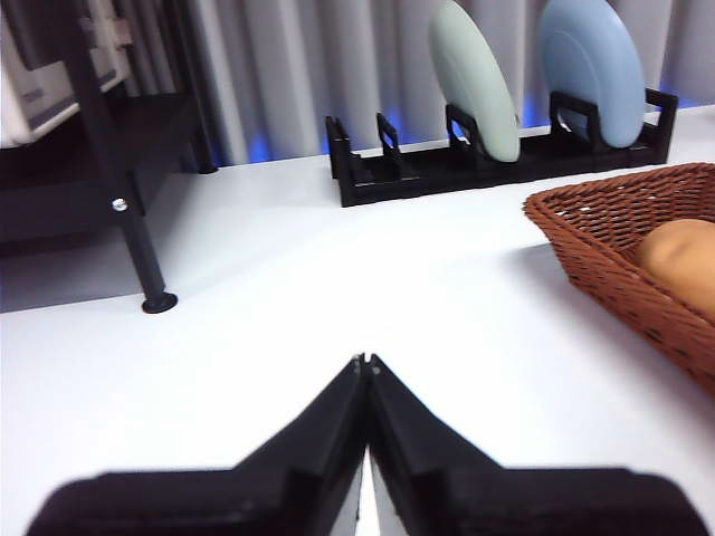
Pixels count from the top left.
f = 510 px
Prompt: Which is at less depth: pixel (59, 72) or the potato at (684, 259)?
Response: potato at (684, 259)

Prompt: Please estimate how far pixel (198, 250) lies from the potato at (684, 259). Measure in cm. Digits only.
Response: 41.4

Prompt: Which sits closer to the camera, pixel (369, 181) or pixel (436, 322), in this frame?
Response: pixel (436, 322)

